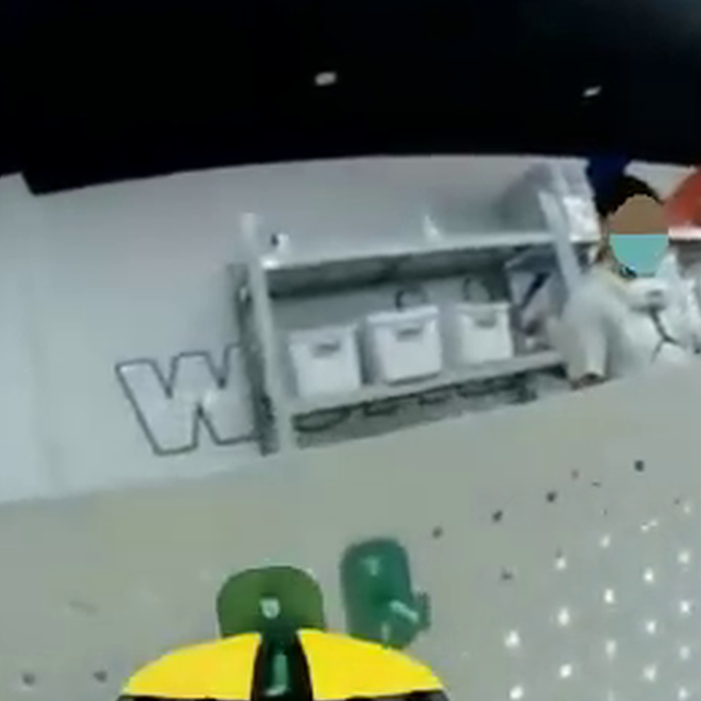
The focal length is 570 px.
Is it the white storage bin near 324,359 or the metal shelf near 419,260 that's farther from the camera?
the metal shelf
